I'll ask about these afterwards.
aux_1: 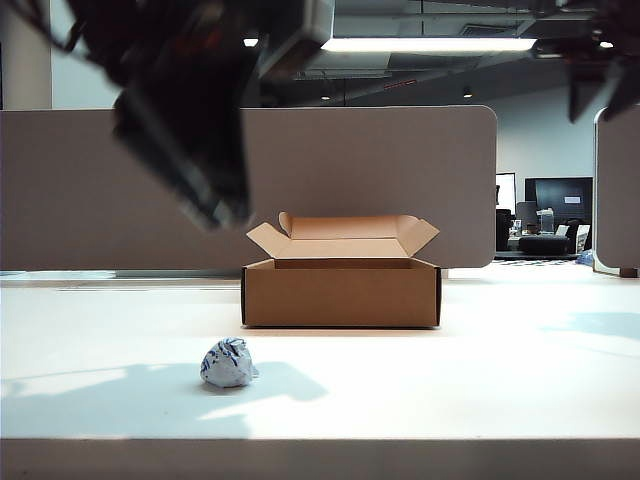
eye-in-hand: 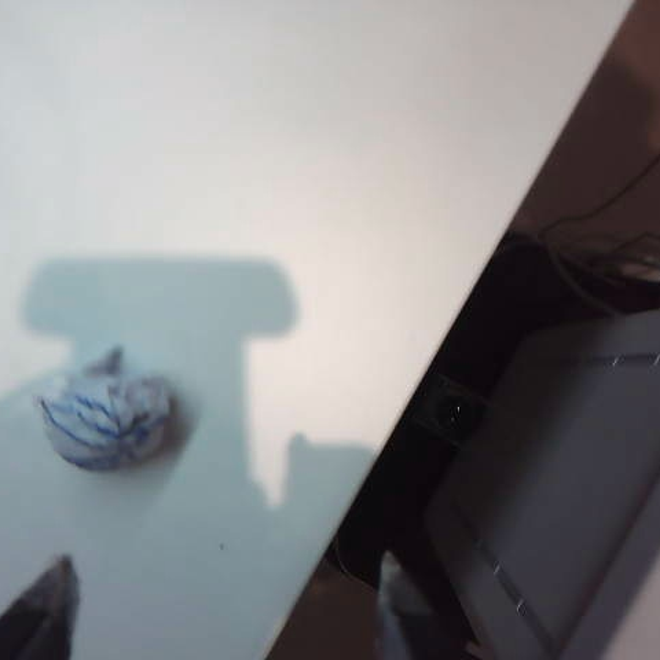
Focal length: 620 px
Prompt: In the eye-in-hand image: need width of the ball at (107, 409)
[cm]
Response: Approx. 3.9cm.

